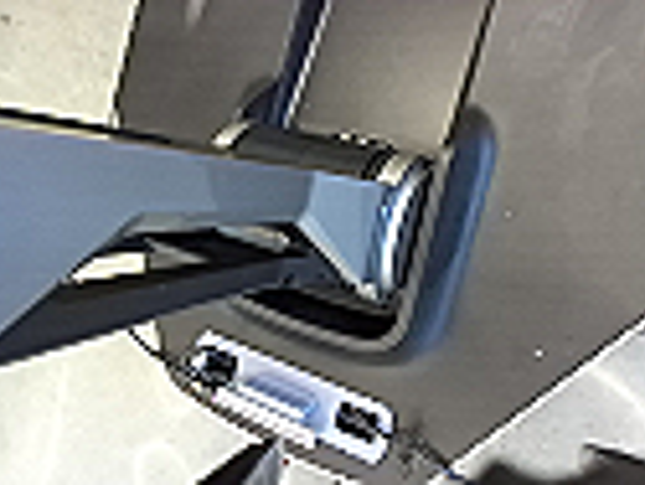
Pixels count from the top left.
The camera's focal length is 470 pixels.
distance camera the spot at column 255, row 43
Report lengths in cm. 49.1 cm
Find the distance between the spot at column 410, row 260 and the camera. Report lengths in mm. 363 mm
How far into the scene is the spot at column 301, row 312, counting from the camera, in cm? 44.3 cm
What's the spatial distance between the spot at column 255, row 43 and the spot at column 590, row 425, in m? 0.653 m
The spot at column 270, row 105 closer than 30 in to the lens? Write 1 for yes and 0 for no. 1
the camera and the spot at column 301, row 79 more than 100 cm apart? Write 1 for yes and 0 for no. 0
